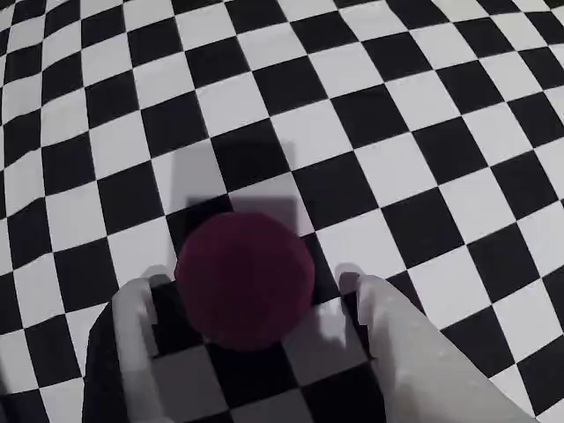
Where in the image do you see a pink ball, and how far from the camera (in cm)?
<245, 278>, 11 centimetres
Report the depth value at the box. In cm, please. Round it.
box not visible
Range to pixel <100, 285>, in cm? Round it.
13
